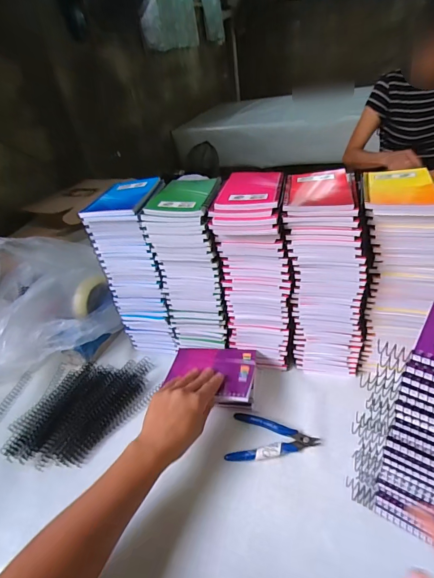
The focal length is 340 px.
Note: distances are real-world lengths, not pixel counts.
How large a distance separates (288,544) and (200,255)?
13.91 inches

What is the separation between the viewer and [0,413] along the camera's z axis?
55.2cm

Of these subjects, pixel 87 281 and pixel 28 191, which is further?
pixel 28 191

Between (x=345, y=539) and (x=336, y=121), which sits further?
(x=336, y=121)

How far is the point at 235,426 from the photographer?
1.586ft

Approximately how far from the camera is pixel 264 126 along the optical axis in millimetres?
2243

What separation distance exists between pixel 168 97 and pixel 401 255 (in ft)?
7.37

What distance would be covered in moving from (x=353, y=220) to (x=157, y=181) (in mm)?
304

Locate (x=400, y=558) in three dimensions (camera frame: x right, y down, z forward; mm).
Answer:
(185, 273, 345)

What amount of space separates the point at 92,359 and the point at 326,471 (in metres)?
0.42

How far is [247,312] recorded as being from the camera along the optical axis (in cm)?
51.4

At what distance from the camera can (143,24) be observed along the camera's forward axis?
1.85 m

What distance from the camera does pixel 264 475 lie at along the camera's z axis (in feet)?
1.40

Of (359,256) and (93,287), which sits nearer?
(359,256)

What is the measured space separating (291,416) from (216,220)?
0.987 feet

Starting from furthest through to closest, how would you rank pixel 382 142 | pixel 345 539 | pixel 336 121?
pixel 336 121, pixel 382 142, pixel 345 539

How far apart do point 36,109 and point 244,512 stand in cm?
150.4

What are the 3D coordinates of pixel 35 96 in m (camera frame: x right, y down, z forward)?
(-0.691, -0.734, 1.299)

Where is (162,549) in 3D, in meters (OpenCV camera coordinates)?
(-0.061, 0.289, 0.380)

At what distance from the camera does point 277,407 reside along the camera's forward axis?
0.51 m

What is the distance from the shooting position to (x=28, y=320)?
1.866ft

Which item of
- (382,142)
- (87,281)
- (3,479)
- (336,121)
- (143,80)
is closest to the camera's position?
(3,479)

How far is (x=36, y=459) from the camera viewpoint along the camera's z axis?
18.74 inches
